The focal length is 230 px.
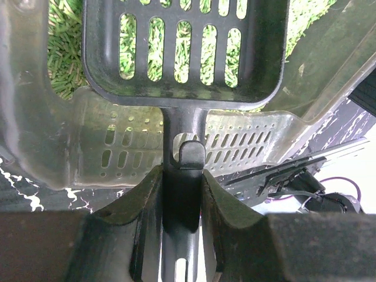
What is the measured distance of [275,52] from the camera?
0.116 m

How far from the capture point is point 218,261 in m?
0.060

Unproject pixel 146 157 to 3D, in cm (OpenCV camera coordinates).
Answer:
(-2.3, 1.0, 14.5)

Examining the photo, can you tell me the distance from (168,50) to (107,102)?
0.042 metres

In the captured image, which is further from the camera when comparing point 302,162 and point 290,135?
point 302,162

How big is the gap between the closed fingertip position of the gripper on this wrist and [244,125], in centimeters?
6.7

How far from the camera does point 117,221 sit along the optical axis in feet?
0.207

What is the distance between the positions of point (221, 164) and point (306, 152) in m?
0.370

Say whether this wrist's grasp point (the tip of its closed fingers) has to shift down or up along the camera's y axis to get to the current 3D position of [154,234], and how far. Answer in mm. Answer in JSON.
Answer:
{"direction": "down", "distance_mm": 20}

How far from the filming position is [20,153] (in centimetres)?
9.2

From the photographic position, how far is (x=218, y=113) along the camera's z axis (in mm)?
161

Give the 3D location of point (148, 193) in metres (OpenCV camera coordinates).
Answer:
(-0.015, 0.022, 0.097)

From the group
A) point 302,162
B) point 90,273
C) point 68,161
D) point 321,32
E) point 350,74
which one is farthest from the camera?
point 302,162

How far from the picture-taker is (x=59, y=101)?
0.087m

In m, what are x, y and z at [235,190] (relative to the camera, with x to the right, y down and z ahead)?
(0.099, 0.091, 0.440)

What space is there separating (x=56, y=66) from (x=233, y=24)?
0.354 ft

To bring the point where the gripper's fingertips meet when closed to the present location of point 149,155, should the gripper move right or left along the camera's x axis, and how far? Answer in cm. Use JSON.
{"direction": "left", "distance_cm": 2.0}

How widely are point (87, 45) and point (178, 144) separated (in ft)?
0.209

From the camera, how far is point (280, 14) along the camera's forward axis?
11.4 centimetres

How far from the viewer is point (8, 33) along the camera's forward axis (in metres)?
0.065

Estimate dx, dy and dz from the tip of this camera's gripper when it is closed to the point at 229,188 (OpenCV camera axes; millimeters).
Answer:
(84, 65, 272)

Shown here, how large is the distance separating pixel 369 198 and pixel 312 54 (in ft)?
2.150

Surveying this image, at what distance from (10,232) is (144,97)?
79 mm

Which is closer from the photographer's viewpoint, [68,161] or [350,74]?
[68,161]

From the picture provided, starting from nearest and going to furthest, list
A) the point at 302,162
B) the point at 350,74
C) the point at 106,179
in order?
the point at 106,179
the point at 350,74
the point at 302,162

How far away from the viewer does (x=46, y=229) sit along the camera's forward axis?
0.107ft

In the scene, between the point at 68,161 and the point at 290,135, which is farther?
the point at 290,135
